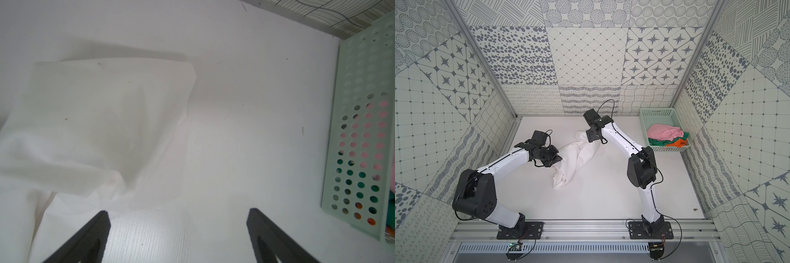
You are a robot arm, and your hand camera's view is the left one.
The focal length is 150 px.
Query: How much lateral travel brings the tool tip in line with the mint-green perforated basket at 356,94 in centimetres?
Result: right by 30.6 cm
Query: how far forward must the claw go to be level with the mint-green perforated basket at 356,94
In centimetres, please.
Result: 20.0 cm
